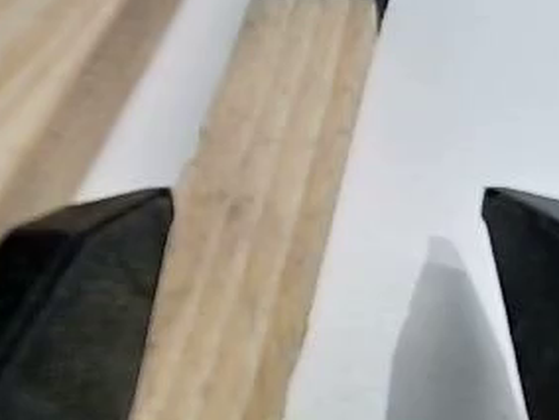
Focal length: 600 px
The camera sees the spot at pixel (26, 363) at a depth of 6.1 centimeters.
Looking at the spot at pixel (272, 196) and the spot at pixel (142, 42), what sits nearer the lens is the spot at pixel (272, 196).
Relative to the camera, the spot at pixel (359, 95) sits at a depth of 11.4 centimeters.
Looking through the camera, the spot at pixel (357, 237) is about 11.5 centimeters away.
